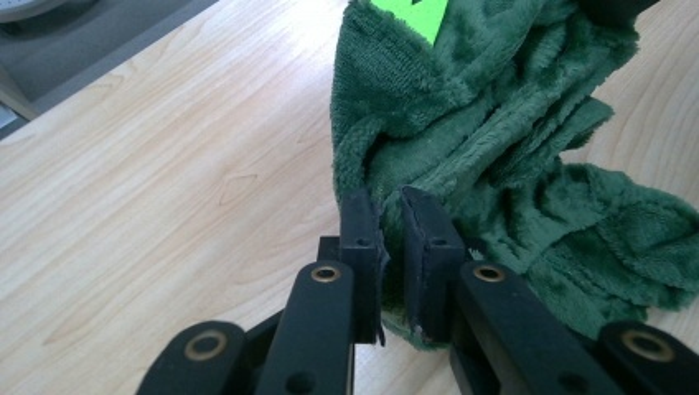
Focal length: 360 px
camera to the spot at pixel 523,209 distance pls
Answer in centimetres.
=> 17.7 cm
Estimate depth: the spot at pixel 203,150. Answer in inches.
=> 10.3 in
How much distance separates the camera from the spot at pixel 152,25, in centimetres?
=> 124.8 cm
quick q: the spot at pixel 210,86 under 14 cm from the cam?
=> no
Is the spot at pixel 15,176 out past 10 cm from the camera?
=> yes
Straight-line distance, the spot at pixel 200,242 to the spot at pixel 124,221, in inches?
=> 2.4 in
